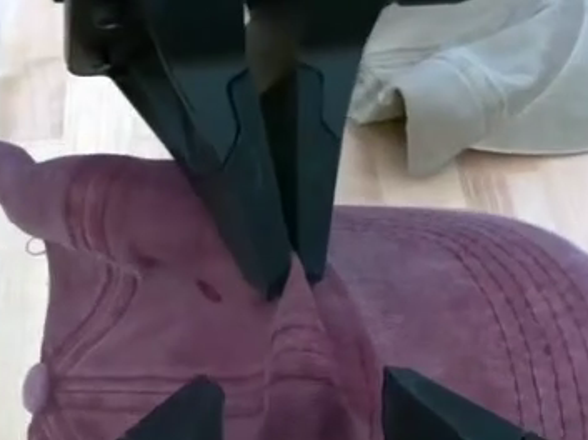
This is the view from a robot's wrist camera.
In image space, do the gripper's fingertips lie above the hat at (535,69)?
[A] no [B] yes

A

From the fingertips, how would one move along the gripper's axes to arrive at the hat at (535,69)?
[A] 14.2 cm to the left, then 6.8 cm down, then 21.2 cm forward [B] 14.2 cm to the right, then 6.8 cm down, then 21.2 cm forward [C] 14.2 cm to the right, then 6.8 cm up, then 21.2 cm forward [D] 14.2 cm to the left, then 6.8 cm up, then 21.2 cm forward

C

